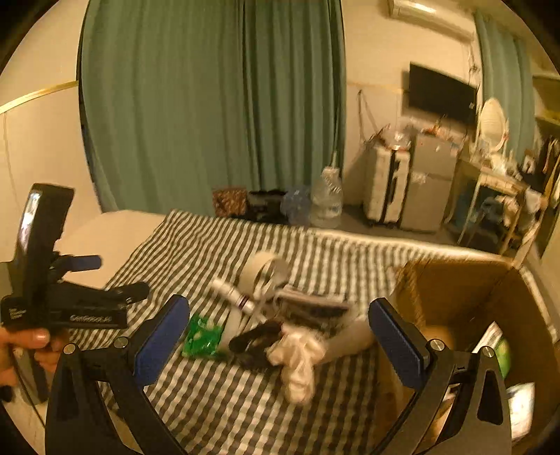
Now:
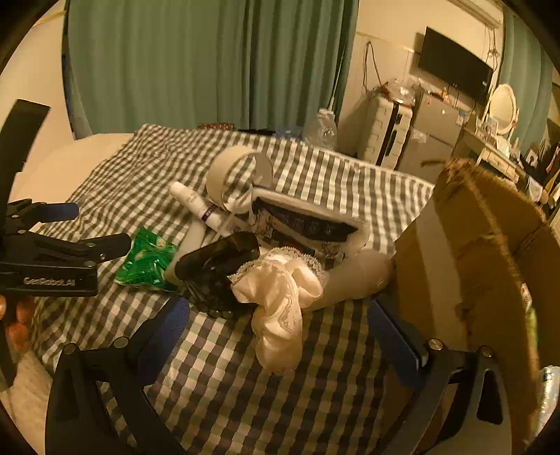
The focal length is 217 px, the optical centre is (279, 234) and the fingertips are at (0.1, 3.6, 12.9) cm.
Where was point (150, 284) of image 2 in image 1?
[208, 354]
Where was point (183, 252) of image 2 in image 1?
[230, 333]
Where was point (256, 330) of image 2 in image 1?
[283, 380]
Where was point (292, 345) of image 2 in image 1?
[307, 388]
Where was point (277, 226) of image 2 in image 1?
[294, 311]
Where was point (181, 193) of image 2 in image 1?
[221, 288]
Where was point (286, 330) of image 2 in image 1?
[302, 378]
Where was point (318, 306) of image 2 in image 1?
[325, 361]
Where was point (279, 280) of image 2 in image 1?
[297, 350]
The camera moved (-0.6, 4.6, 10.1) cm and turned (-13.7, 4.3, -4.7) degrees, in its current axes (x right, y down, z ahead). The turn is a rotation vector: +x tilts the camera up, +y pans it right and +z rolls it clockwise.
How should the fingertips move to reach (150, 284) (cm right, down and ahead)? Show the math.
Match in image 1: (208, 354)
Lens distortion: too large to triangulate
Depth by eye ~ 17.7 cm
Right of the camera ~ -12.3 cm
Down from the camera ~ 4.7 cm
From the fingertips = (right, down, depth) - fingertips = (-12.3, 4.7, 17.7) - (0.1, 3.6, 12.9) = (-12.4, 1.1, 4.8) cm
Would the fingertips close on that exact spot? no
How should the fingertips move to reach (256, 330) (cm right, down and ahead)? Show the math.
Match in image 1: (283, 380)
Lens distortion: too large to triangulate
Depth by eye ~ 15.6 cm
Right of the camera ~ -1.8 cm
Down from the camera ~ 7.4 cm
From the fingertips = (right, down, depth) - fingertips = (-1.8, 7.4, 15.6) - (0.1, 3.6, 12.9) = (-1.9, 3.8, 2.7) cm
Would the fingertips close on that exact spot? no
